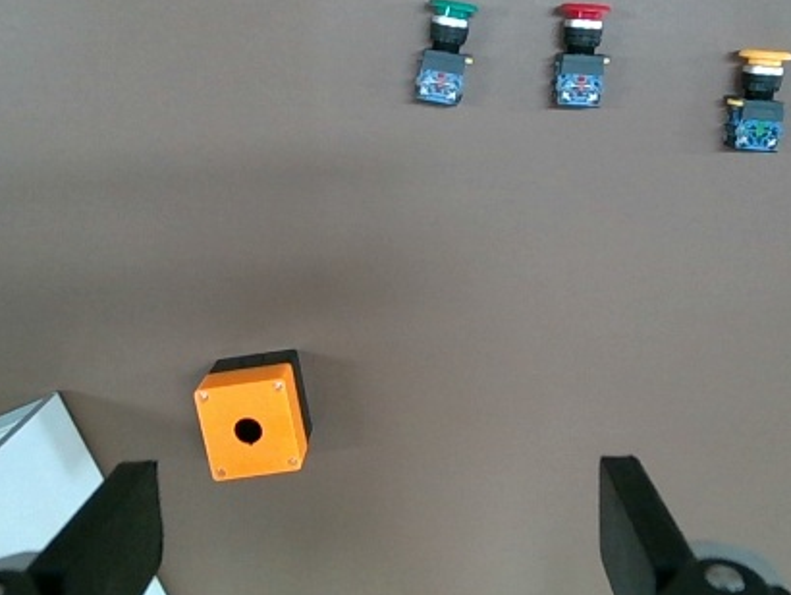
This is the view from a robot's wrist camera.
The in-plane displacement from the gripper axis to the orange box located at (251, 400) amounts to 0.123 m to the left and 0.144 m down.
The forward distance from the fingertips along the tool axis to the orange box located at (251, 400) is 0.404 m.
